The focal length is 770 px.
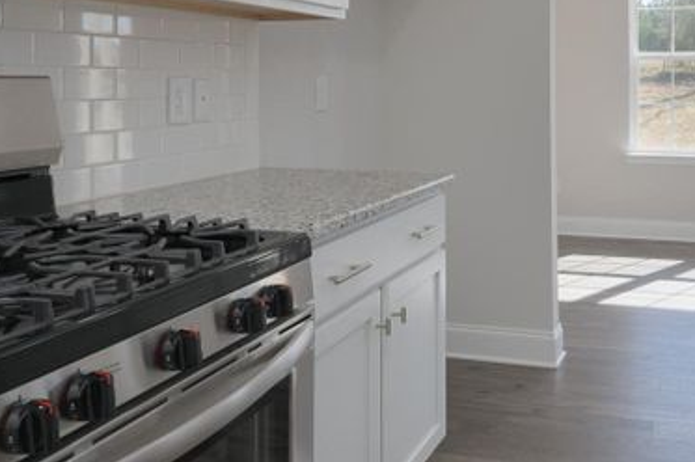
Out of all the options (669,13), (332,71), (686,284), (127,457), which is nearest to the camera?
(127,457)

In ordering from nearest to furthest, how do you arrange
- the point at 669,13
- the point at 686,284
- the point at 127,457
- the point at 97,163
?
1. the point at 127,457
2. the point at 97,163
3. the point at 686,284
4. the point at 669,13

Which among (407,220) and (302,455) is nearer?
(302,455)

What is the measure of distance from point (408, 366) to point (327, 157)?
107cm

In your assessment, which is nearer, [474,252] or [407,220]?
[407,220]

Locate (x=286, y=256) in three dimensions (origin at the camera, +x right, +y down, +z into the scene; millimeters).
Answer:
(-99, 37, 1452)

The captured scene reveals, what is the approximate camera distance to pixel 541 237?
3240 millimetres

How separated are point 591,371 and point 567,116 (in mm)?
2950

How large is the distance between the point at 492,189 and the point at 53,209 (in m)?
1.97

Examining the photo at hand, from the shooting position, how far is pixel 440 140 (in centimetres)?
336

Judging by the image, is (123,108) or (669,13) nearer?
(123,108)

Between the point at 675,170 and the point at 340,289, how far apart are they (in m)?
4.43

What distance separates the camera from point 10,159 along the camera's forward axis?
1648mm

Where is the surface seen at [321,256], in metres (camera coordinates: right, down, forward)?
(-0.04, 0.04, 1.65)

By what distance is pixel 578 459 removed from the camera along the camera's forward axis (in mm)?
2515

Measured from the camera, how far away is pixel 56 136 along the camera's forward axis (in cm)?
173

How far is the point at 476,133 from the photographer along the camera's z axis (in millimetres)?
3284

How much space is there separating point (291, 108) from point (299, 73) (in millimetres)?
138

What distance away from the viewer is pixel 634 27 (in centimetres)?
540

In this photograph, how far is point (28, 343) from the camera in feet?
3.17

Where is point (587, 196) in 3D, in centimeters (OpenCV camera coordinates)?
(184, -25, 573)

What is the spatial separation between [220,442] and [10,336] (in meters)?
0.48

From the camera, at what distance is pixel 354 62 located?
3.17m
